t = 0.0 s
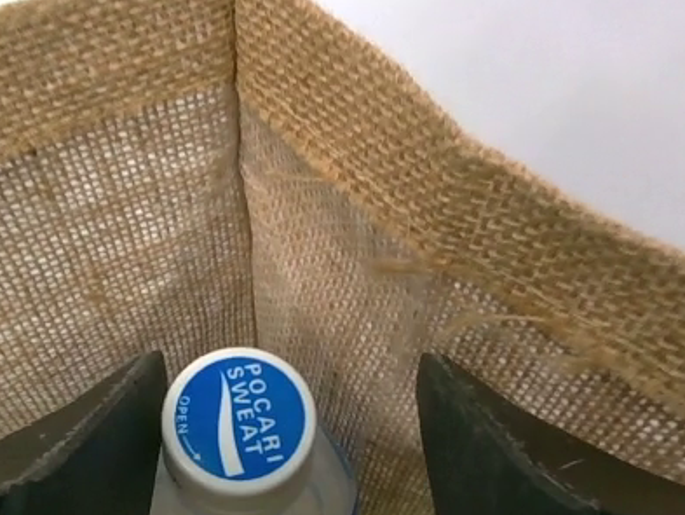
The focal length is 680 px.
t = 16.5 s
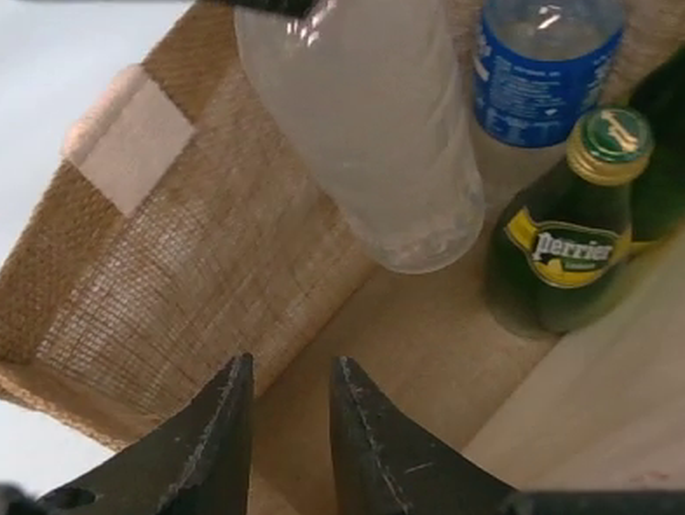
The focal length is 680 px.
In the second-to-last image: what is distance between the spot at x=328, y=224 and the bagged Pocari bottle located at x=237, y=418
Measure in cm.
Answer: The 3D distance between the spot at x=328, y=224 and the bagged Pocari bottle located at x=237, y=418 comes to 4.5 cm.
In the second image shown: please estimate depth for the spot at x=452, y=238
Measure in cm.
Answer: From where the picture was taken, the spot at x=452, y=238 is about 28.8 cm away.
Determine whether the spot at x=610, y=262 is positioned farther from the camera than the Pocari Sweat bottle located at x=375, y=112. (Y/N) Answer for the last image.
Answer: Y
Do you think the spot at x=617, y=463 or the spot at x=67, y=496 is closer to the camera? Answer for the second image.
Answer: Of the two, the spot at x=617, y=463 and the spot at x=67, y=496, the one nearest the camera is the spot at x=67, y=496.
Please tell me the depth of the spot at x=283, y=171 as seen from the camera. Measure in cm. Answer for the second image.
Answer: The spot at x=283, y=171 lies at roughly 31.0 cm from the camera.
